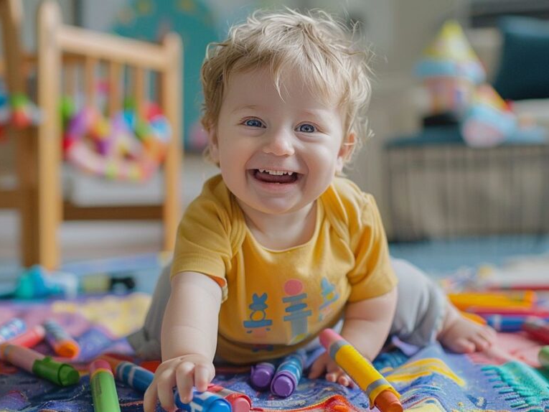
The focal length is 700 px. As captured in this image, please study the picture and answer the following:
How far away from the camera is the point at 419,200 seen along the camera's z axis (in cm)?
291

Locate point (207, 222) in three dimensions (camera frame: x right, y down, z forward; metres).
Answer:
(-0.07, 0.02, 0.77)

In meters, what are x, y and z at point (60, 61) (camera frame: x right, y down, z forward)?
(-0.77, -0.52, 2.57)

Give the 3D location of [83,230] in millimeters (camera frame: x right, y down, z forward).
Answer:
(-943, 122, 3531)

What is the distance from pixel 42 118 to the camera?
192cm

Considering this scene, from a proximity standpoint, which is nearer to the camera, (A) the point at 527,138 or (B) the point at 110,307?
(B) the point at 110,307

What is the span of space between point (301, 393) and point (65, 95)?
209 centimetres

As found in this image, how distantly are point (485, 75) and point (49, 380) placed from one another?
282 centimetres

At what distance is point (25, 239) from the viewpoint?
1.96 meters

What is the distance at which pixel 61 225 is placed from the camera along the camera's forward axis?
3404 millimetres

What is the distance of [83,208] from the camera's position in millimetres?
2485

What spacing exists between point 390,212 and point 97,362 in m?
2.23

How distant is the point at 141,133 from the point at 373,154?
113 cm

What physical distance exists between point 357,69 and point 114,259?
1814mm

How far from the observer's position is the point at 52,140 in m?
1.96

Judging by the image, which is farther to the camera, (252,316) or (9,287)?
(9,287)

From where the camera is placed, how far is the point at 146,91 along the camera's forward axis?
3.70 m

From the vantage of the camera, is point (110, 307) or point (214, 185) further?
point (110, 307)

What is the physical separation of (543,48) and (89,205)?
6.56 feet

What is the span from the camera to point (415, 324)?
3.09 ft

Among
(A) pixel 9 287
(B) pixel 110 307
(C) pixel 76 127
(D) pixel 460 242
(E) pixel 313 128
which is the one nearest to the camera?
(E) pixel 313 128

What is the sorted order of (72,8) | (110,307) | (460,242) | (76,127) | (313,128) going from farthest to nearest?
(72,8), (460,242), (76,127), (110,307), (313,128)

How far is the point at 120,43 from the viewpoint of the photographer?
229 cm
